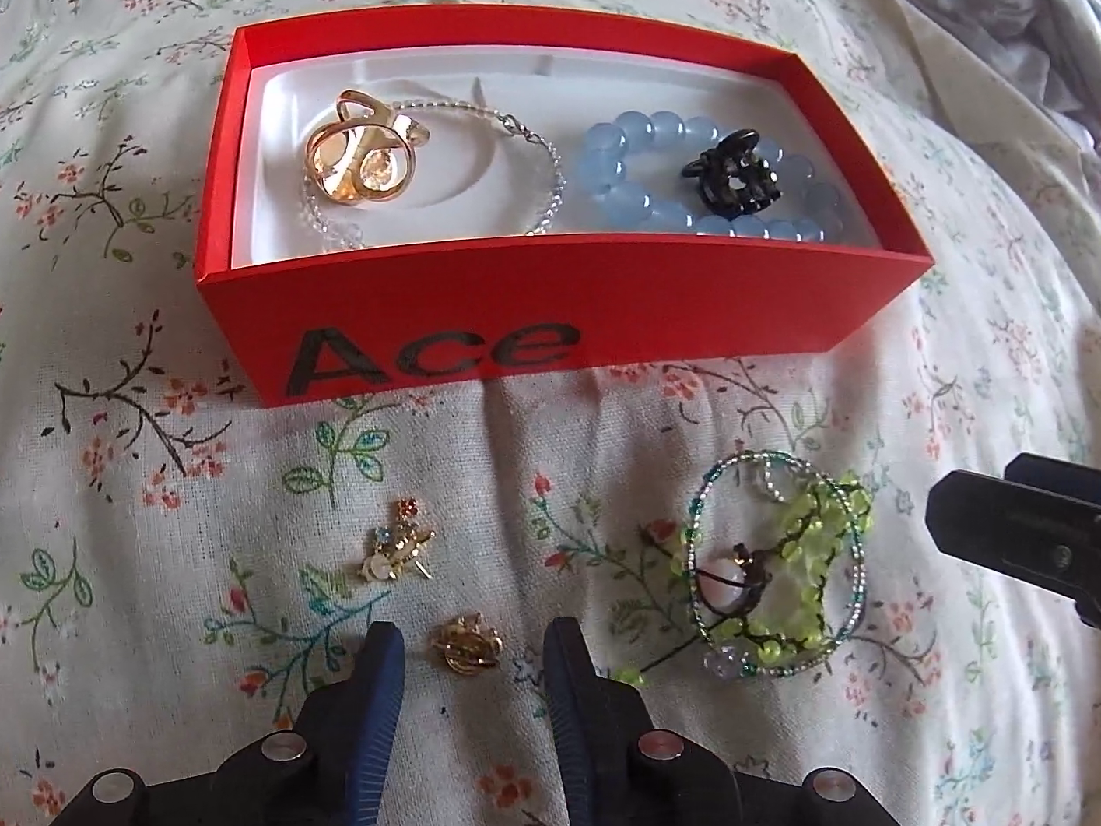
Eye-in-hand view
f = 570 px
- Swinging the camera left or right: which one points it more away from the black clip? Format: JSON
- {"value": "left"}
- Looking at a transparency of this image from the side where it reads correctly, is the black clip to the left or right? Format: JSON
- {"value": "right"}
